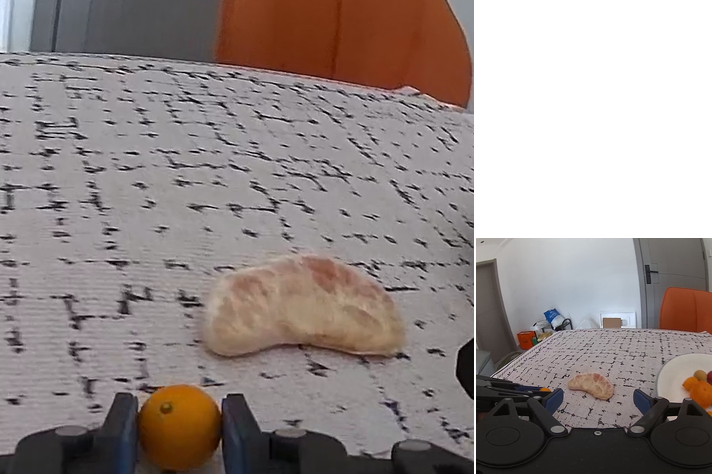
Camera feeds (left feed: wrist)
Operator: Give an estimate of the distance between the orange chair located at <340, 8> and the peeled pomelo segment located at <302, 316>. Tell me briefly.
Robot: ~722 mm
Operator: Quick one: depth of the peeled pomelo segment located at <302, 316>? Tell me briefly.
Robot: Approximately 217 mm.
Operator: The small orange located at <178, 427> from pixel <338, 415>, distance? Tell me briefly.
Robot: About 77 mm apart.
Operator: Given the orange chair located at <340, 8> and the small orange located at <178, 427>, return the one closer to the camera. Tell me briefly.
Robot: The small orange.
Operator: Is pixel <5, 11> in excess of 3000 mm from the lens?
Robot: nope
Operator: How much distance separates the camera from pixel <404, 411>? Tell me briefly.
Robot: Looks like 203 mm.
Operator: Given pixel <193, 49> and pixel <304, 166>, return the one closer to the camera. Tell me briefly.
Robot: Should be pixel <304, 166>.
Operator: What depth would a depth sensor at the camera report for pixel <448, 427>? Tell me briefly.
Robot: Around 201 mm.
